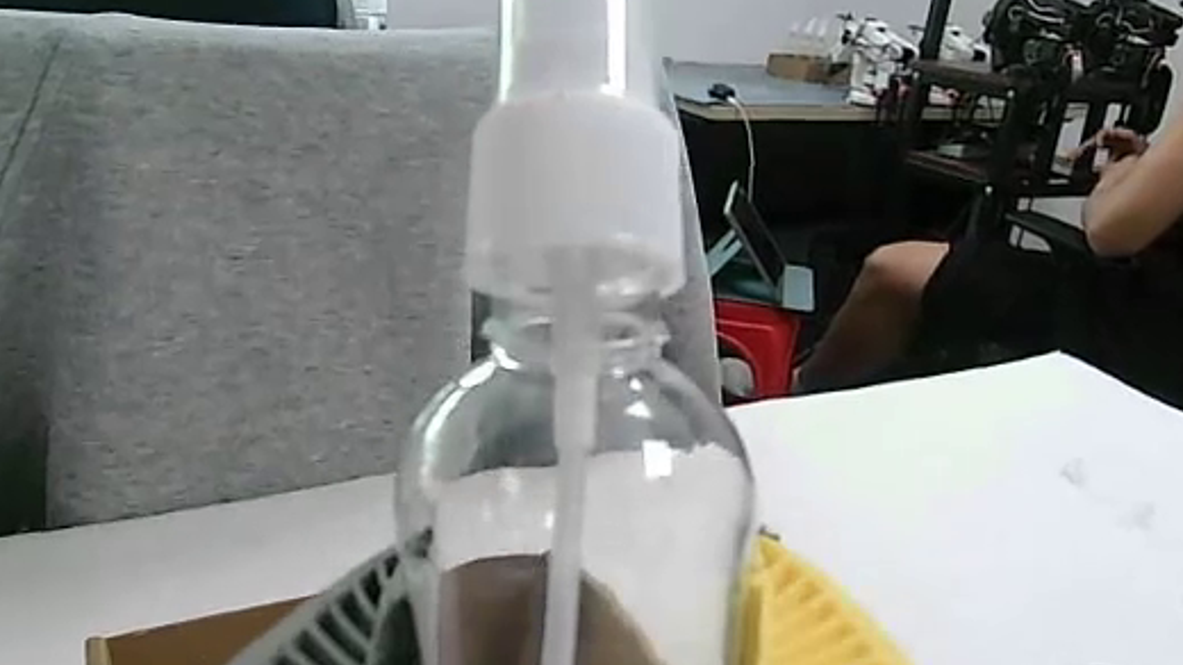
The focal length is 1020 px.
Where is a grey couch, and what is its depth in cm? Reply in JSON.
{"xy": [98, 258], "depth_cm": 43.3}
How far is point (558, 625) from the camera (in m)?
0.104
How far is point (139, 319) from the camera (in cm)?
44.7
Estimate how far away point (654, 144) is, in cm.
10.4
